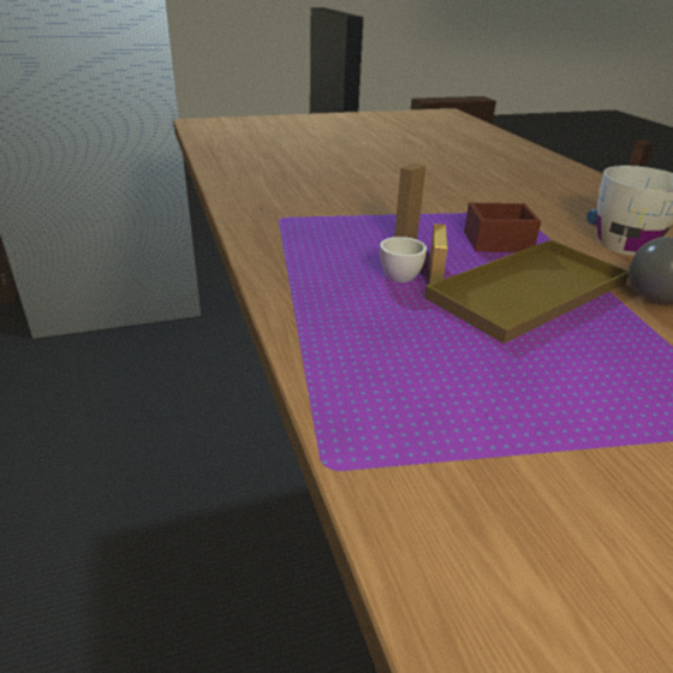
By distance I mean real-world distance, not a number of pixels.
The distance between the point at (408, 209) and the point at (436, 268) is 102 millimeters.
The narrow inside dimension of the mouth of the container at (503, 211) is 49 millimeters.
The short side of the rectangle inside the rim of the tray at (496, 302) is 94 millimeters.
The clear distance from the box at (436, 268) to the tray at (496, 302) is 5 millimeters.
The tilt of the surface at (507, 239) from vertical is 0 deg.
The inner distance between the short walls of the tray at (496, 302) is 198 millimeters.
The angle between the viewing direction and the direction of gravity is 57 deg.
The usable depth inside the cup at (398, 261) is 30 millimeters.
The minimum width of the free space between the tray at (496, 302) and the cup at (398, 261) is 27 millimeters.
